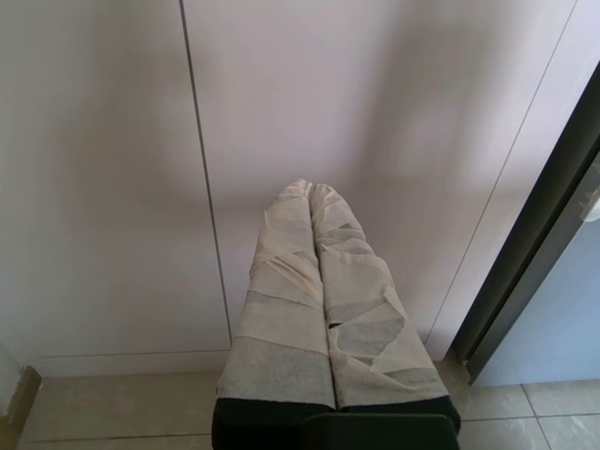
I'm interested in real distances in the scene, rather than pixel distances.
est. distance the spot at (x=546, y=262) to the spot at (x=552, y=384):
50.6 cm
depth of the spot at (x=552, y=384):
113.4 cm
the spot at (x=546, y=262) depth estimate:
79.1 cm
camera range to the spot at (x=491, y=268):
95.8 cm
